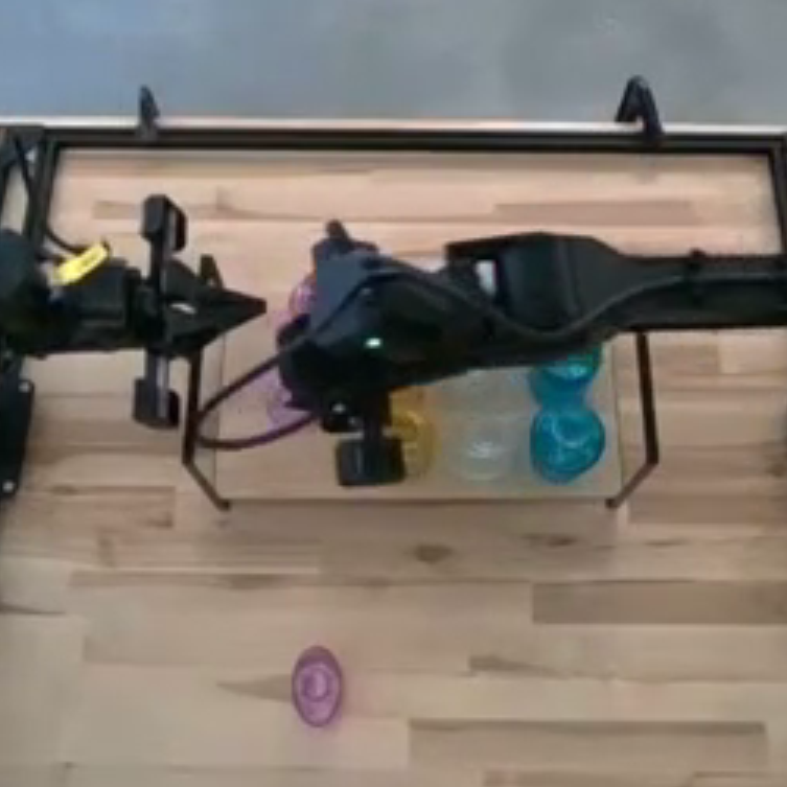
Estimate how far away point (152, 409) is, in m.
0.745
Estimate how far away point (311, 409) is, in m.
0.656
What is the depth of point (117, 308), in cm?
71.9
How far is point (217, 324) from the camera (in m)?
0.775
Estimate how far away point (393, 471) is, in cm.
71.3
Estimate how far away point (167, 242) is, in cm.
80.4
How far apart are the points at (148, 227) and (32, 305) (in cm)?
10.5
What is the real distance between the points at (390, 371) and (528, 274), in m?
0.123
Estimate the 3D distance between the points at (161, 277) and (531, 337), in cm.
33.5
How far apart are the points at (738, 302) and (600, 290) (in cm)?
9.2
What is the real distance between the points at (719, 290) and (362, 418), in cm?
26.3
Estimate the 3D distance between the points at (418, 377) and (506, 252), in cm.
11.0
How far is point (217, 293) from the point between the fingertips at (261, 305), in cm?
3.5
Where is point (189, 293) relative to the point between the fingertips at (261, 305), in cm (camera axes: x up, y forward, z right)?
1.0, -0.6, -5.5
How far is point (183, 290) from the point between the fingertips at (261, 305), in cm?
6.1
